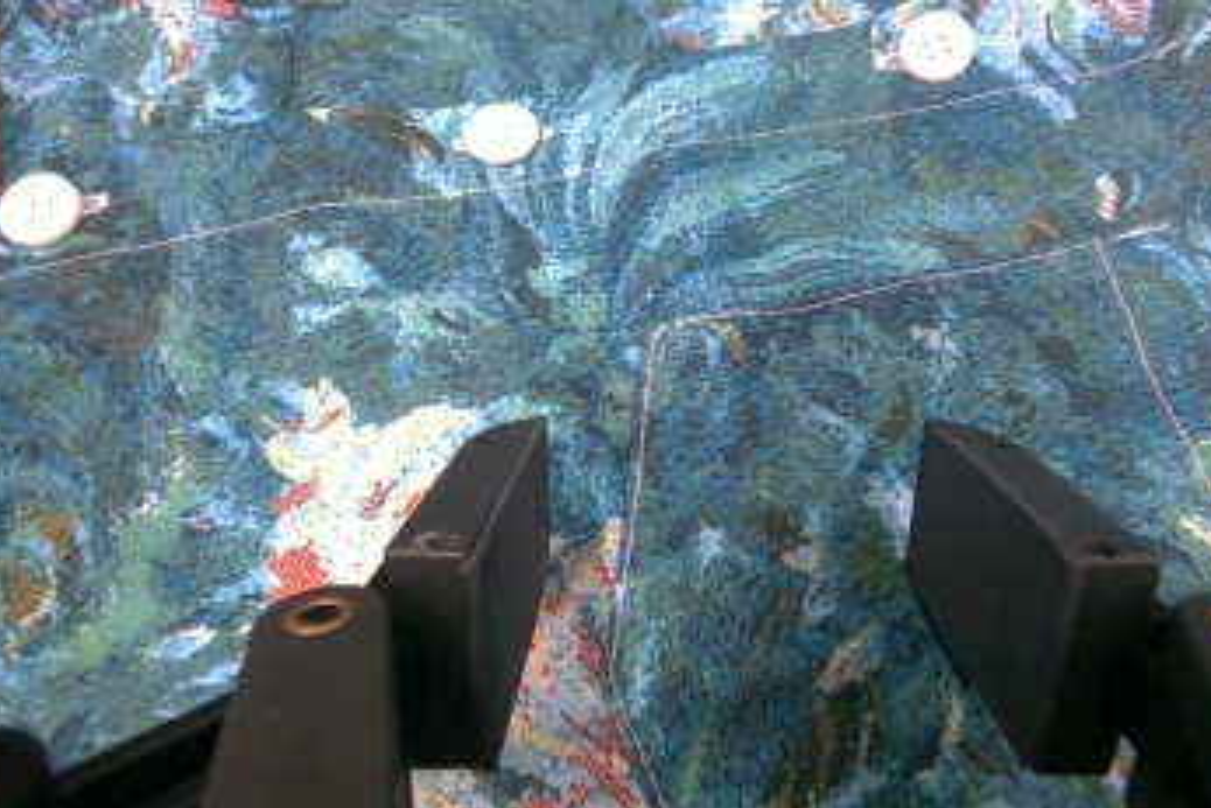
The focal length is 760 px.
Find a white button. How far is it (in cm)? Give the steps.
Location: (43, 201)
Edges: (12, 238), (66, 183)
Size in pixels = √((66 - 12)² + (238 - 183)²) = 77 px
Actual size ≈ 1.3 cm
Depth = focal length · actual size / size in pixels = 760 · 1.3 / 77 = 12.8 cm
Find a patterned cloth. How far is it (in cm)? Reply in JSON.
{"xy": [803, 253], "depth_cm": 12.5}
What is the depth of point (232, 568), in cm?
11.0
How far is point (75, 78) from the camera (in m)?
0.141
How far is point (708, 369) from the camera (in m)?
0.118
